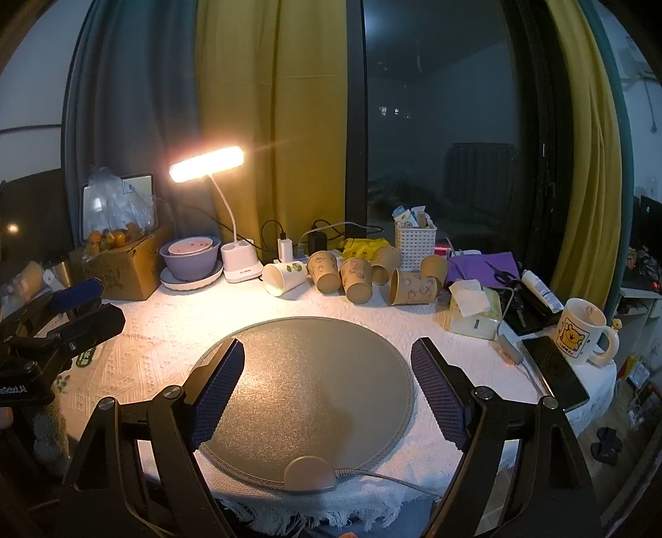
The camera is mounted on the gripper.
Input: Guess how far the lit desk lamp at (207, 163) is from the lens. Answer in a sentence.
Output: From where the picture was taken, the lit desk lamp at (207, 163) is about 42.0 cm away.
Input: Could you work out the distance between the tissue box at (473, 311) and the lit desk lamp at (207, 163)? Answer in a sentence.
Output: The actual distance between the tissue box at (473, 311) and the lit desk lamp at (207, 163) is close to 54.4 cm.
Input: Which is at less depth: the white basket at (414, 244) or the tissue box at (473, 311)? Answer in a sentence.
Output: The white basket at (414, 244) and the tissue box at (473, 311) differ in depth, and the closer of them is the tissue box.
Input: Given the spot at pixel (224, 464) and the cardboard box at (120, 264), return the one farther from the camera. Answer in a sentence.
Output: Between the spot at pixel (224, 464) and the cardboard box at (120, 264), the one lying at greater depth is the cardboard box at (120, 264).
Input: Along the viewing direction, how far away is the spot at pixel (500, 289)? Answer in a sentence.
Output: The z-distance from the camera to the spot at pixel (500, 289) is 44.8 cm.
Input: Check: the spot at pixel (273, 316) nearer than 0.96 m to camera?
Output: yep
